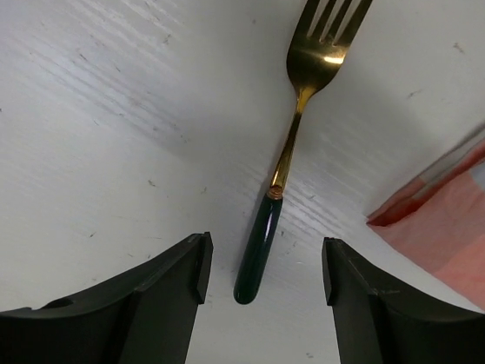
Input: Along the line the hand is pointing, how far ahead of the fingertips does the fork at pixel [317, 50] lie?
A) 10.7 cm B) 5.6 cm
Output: B)
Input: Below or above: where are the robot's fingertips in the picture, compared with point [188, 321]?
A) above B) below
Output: A)
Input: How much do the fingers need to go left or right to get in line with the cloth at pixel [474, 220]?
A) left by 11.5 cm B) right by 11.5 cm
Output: B)
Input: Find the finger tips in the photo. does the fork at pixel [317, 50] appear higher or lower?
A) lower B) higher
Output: B)
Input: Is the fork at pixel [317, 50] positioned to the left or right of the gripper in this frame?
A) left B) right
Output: B)
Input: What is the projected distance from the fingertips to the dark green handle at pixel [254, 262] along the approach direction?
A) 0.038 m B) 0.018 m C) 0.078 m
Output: B)
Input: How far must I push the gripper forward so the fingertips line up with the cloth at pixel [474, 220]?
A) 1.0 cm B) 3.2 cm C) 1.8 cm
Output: B)
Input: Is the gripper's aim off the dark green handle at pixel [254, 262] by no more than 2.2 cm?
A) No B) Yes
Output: A)
